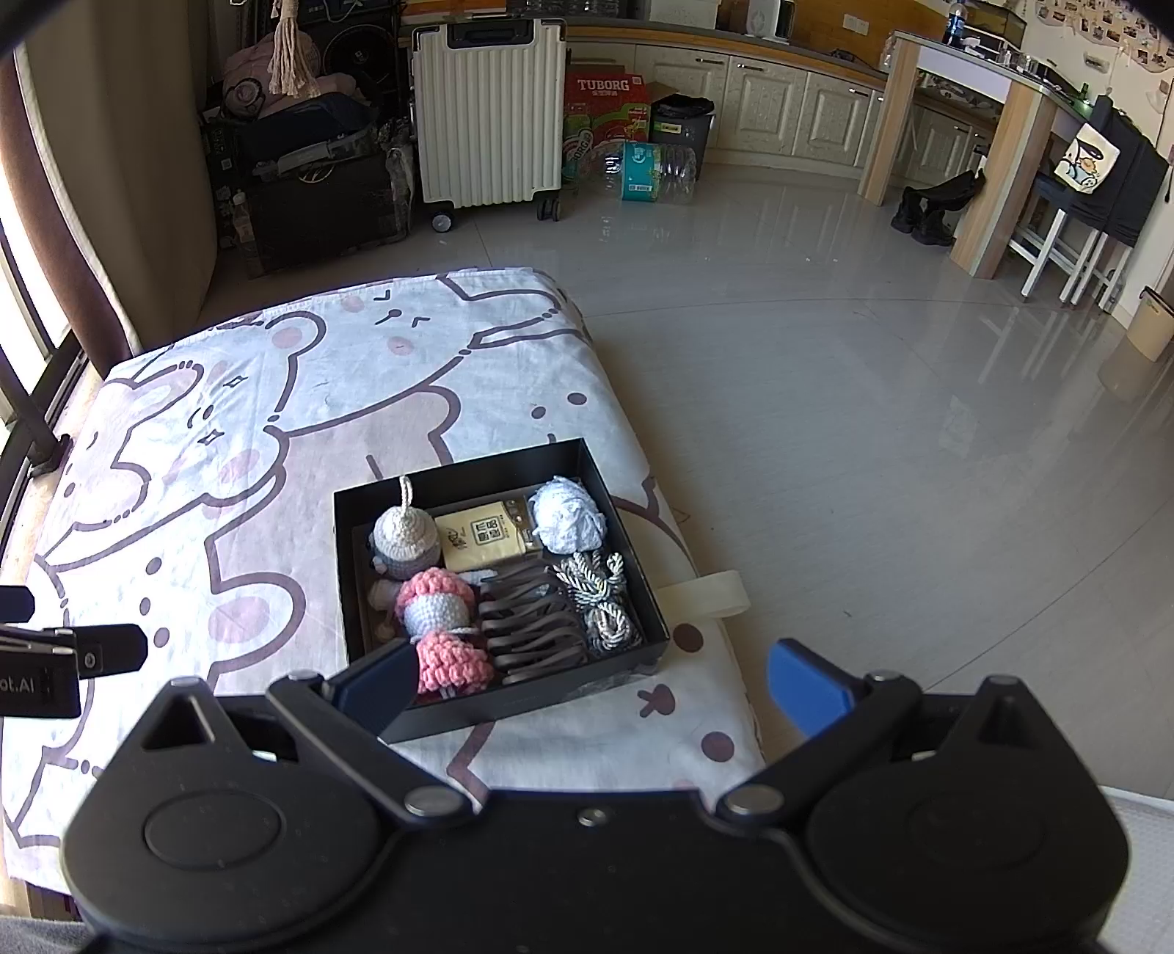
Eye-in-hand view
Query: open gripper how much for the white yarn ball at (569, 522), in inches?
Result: 2.0 inches.
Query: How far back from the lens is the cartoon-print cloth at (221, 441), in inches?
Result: 19.4 inches.
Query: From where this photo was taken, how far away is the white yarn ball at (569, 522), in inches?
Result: 15.2 inches.
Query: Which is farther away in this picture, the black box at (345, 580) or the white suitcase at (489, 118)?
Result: The white suitcase.
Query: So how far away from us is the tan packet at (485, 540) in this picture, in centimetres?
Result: 40.7 centimetres.
